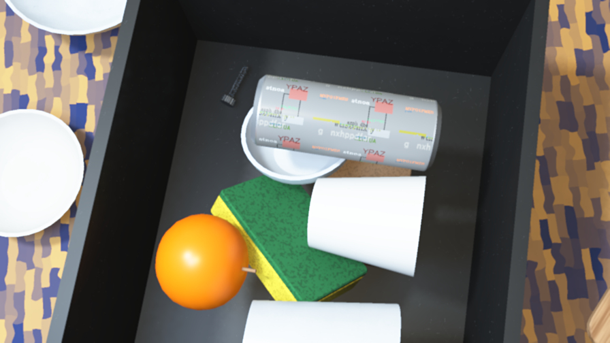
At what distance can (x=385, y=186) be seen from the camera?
516mm

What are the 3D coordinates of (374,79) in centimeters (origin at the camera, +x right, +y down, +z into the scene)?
(6.5, -8.6, 68.0)

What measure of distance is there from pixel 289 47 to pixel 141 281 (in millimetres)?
252

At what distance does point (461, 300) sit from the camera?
62.7cm

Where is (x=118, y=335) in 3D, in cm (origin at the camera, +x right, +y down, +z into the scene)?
(-15.1, 13.3, 58.6)

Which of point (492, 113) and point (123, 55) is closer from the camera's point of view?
point (123, 55)

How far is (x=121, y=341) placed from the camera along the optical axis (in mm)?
597

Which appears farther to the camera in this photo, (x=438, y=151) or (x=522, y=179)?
(x=438, y=151)

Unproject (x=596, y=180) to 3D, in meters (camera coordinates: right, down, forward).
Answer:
(0.260, 0.008, 0.649)

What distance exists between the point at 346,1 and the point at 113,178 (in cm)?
22.7

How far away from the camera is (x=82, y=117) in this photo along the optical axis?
27.20 inches

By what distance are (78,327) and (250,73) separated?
0.294m

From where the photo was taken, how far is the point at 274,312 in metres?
0.481

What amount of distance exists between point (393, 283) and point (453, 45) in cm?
21.2

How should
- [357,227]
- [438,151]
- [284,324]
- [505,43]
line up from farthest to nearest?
[438,151] → [505,43] → [357,227] → [284,324]

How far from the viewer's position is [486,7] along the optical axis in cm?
54.8

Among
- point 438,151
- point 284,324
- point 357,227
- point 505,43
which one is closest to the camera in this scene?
point 284,324

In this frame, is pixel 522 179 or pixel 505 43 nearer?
pixel 522 179

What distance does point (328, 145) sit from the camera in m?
0.521

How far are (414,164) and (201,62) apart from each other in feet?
0.869

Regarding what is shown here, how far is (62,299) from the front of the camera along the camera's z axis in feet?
1.571

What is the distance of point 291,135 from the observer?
518mm

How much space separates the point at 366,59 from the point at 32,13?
12.43 inches
